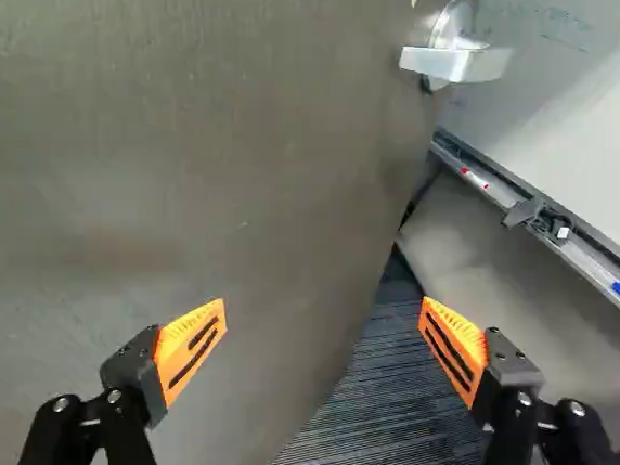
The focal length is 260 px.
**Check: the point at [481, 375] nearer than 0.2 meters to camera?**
yes

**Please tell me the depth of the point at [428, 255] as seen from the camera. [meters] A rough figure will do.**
roughly 1.33 meters

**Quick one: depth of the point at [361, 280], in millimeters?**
roughly 503 millimeters

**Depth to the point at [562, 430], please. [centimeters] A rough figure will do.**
roughly 9 centimeters

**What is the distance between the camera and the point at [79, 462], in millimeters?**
roughly 94 millimeters

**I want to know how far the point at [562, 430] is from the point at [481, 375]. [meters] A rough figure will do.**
roughly 0.03 meters

